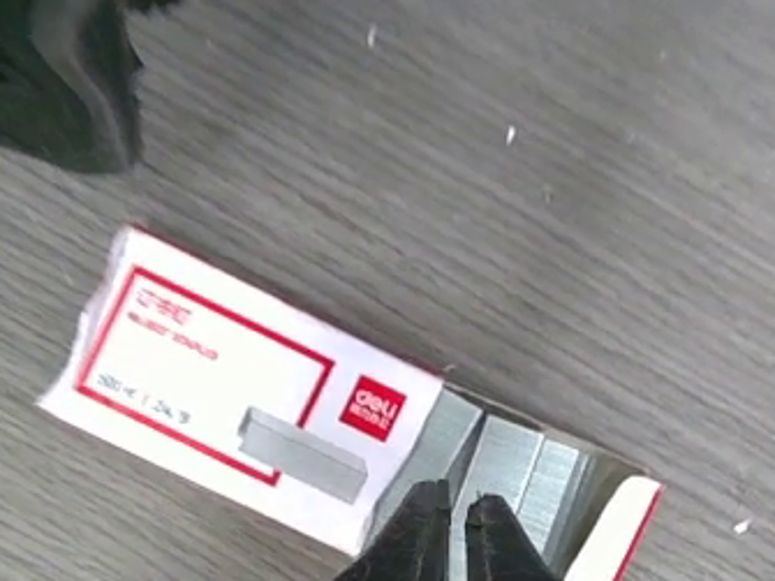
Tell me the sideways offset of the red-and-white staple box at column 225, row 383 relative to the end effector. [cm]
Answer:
4.4 centimeters to the left
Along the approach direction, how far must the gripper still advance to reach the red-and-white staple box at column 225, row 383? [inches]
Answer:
1.2 inches
